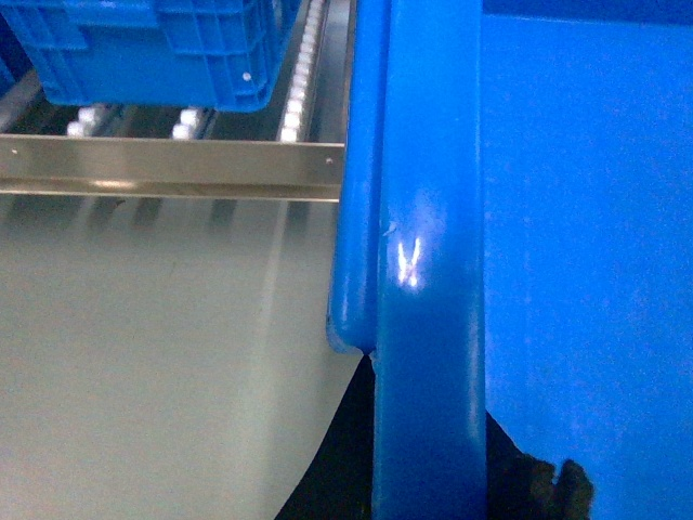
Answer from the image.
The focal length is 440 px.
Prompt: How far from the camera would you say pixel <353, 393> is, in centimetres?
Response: 7.2 centimetres.

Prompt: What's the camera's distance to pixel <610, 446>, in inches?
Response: 8.0 inches.

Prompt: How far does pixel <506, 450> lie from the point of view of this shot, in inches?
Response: 2.6 inches.

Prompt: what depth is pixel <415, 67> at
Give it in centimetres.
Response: 7.0 centimetres.

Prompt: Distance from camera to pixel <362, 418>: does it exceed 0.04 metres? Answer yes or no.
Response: Yes.

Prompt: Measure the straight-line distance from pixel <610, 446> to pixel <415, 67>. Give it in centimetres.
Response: 20.8 centimetres.

